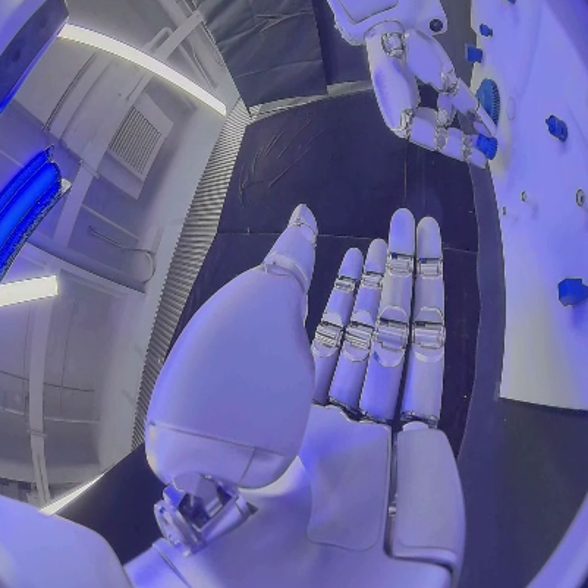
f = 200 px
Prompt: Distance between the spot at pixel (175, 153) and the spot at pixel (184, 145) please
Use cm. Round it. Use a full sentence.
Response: The estimated distance from the spot at pixel (184, 145) to the spot at pixel (175, 153) is 12 centimetres.

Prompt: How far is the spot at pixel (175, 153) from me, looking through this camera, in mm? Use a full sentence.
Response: The spot at pixel (175, 153) has a depth from the camera of 1779 millimetres.

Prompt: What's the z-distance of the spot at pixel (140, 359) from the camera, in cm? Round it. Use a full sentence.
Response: The distance between the lens and the spot at pixel (140, 359) is 122 centimetres.

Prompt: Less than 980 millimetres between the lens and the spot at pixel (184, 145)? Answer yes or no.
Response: No.

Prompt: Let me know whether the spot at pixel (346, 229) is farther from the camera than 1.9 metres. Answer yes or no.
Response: No.

